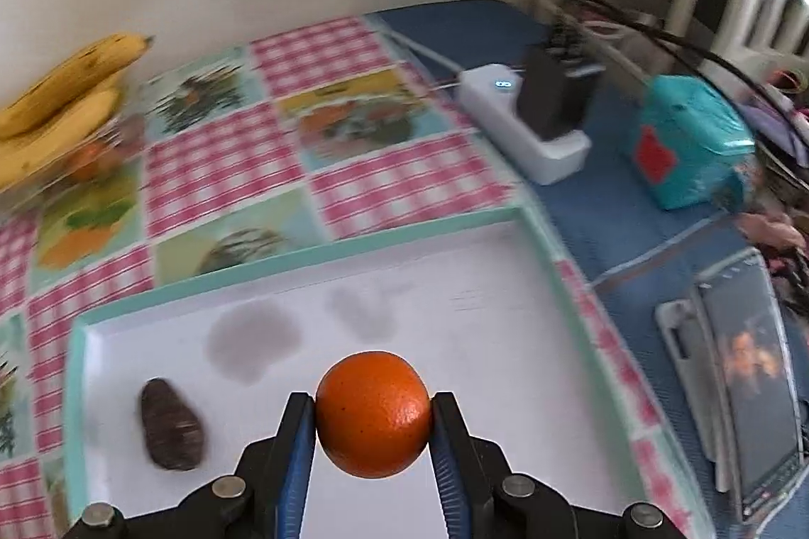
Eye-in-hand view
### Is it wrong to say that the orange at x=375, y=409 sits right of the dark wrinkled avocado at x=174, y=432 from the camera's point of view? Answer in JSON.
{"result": "no"}

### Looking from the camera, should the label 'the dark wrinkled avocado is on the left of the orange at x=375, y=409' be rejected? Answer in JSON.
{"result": "no"}

